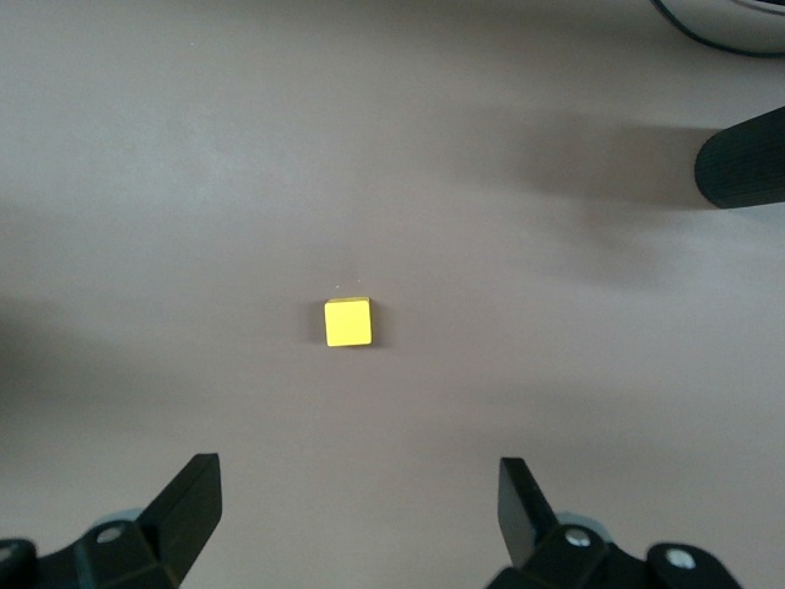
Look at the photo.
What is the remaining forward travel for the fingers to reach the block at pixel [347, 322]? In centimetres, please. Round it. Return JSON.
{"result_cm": 37}
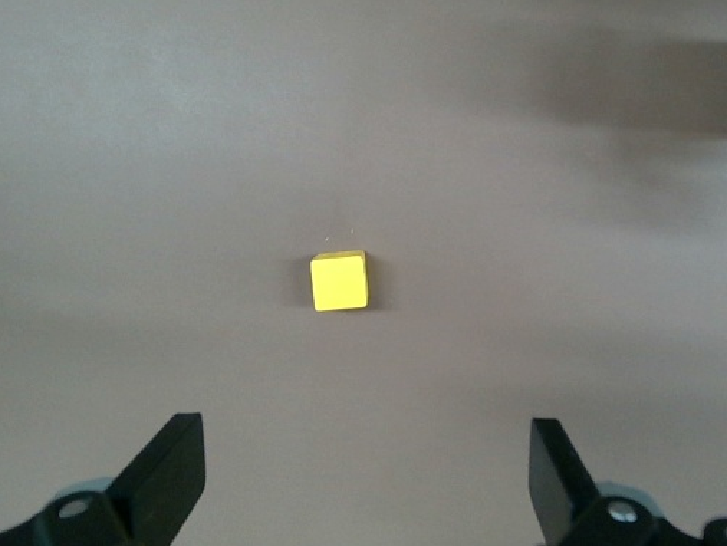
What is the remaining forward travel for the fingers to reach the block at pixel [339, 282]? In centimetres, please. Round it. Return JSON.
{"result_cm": 36}
